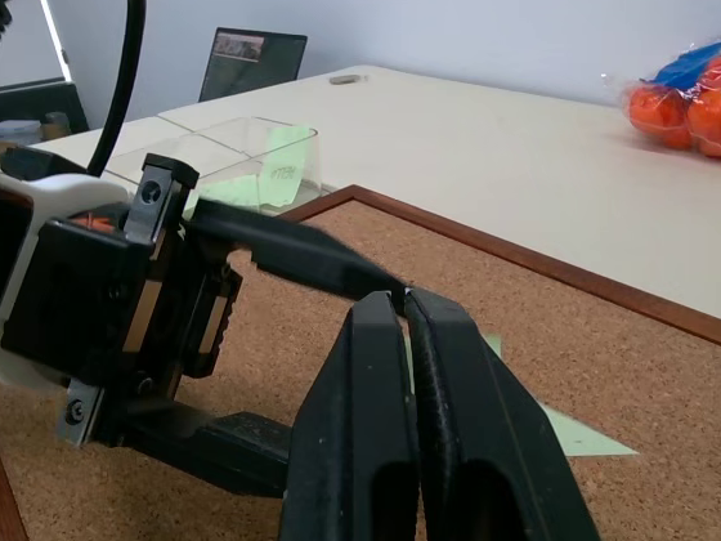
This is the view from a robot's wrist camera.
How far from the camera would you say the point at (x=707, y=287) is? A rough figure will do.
Approx. 29cm

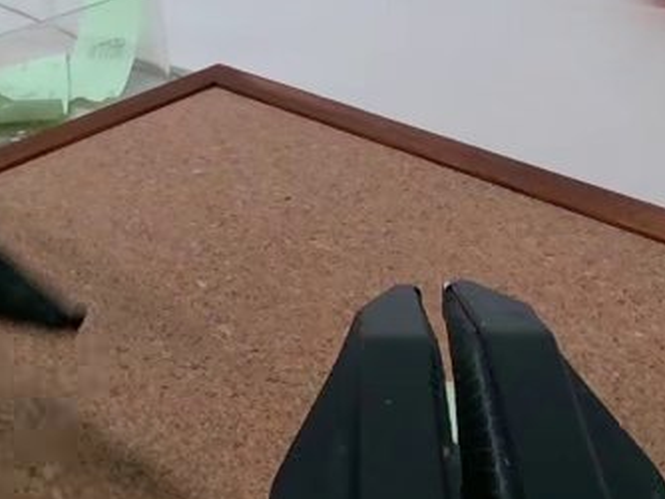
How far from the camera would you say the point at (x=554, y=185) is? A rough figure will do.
Approx. 28cm

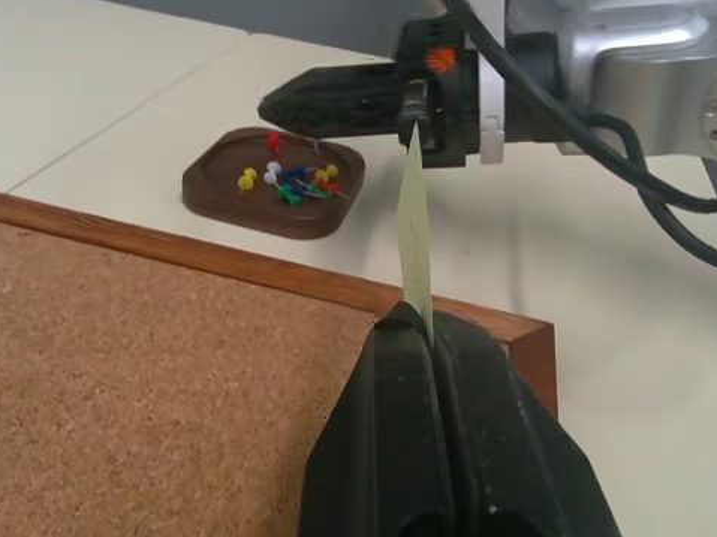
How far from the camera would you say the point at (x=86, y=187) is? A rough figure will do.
Approx. 32cm

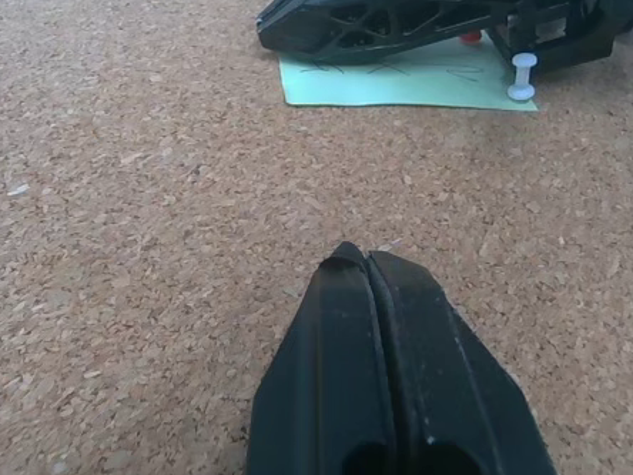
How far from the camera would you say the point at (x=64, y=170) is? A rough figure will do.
Approx. 13cm

